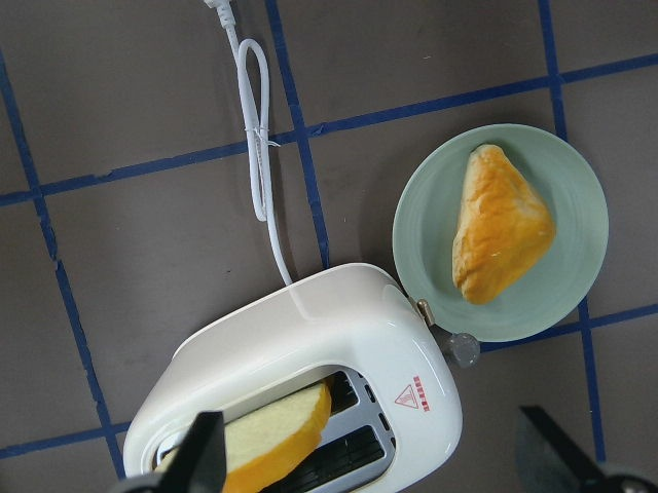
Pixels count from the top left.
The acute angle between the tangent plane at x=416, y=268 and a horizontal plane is 32 degrees.
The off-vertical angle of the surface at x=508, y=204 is 73 degrees.
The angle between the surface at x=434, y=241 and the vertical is 87 degrees.
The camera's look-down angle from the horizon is 80 degrees.
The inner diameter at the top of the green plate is 19.0 cm.
